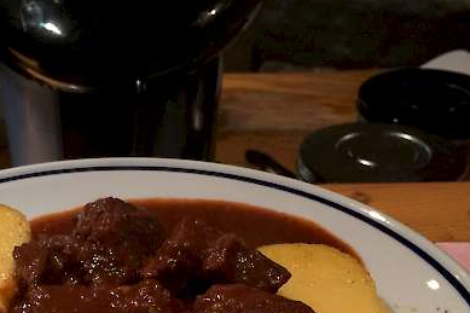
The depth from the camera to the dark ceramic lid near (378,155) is 25.9 in.
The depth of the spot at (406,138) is 26.5 in.
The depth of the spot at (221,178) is 23.7 in.
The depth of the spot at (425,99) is 28.4 in.
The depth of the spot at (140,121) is 24.6 in.
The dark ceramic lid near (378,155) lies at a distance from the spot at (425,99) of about 3.3 in.
